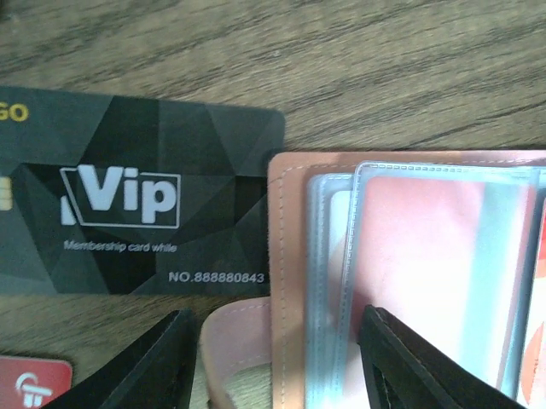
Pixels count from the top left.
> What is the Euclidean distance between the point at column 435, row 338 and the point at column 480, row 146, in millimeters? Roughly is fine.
62
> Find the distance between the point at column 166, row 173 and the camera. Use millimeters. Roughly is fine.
90
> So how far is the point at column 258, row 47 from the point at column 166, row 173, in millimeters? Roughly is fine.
42
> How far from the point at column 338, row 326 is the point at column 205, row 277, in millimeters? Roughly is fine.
42
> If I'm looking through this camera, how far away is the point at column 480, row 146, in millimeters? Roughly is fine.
103
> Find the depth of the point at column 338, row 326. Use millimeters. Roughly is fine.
99
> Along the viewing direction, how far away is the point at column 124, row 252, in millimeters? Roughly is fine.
91
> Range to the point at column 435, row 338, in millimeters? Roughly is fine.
104
